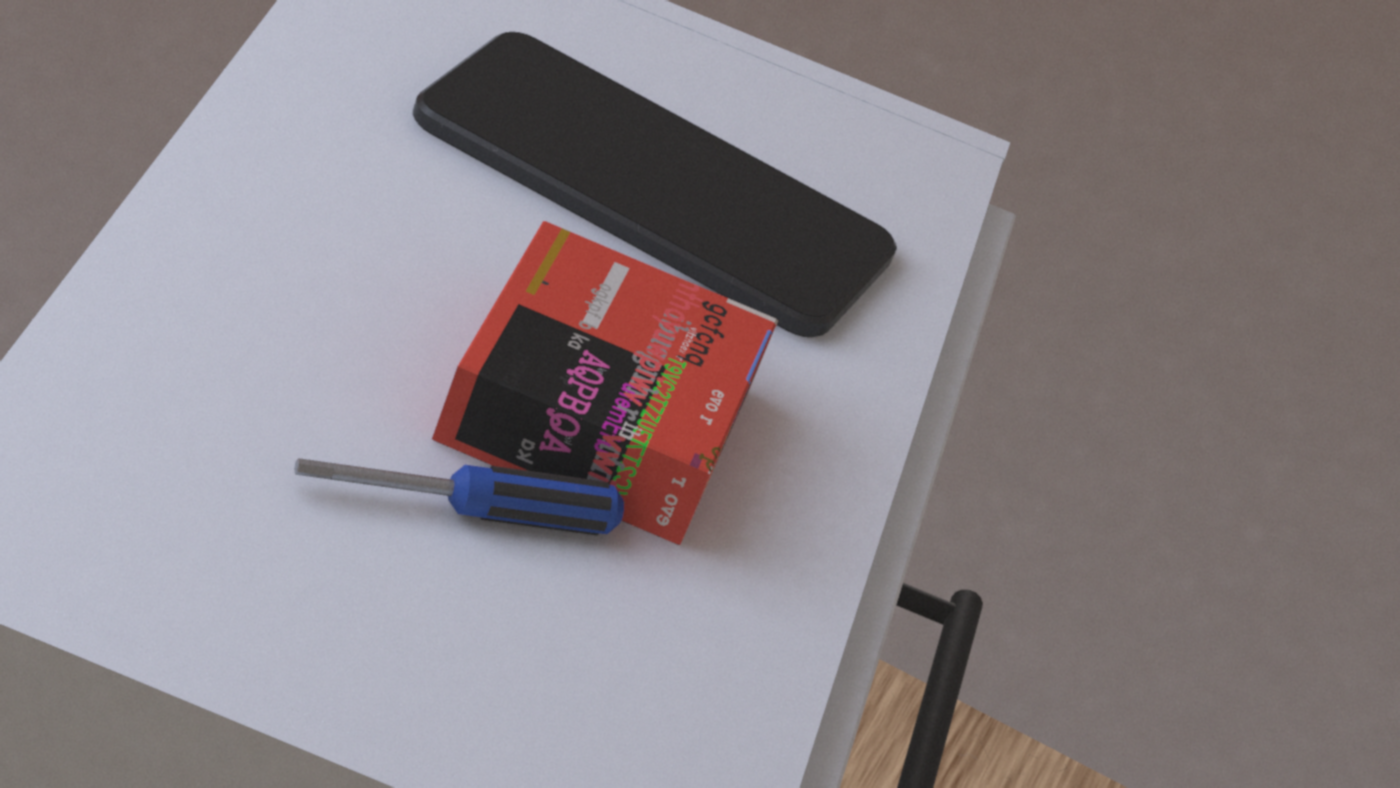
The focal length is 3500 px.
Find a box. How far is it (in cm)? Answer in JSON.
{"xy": [606, 377], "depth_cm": 99.6}
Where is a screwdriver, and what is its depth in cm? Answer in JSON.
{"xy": [499, 494], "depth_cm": 96.5}
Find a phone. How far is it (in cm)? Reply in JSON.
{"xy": [657, 182], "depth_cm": 112.7}
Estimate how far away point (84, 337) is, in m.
0.98
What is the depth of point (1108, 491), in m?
3.44
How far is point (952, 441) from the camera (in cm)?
342.5
